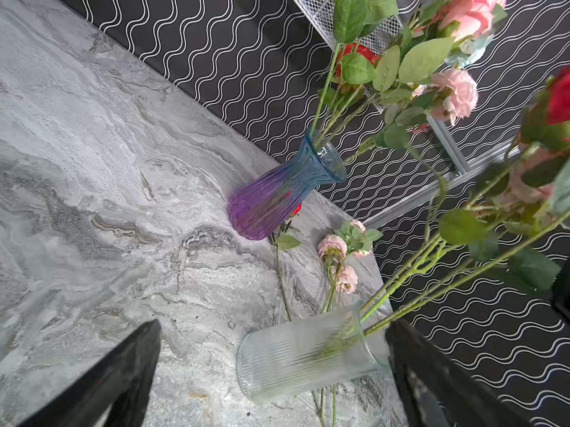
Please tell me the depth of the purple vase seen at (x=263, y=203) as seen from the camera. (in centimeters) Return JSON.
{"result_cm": 42.9}
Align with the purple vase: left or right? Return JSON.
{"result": "left"}
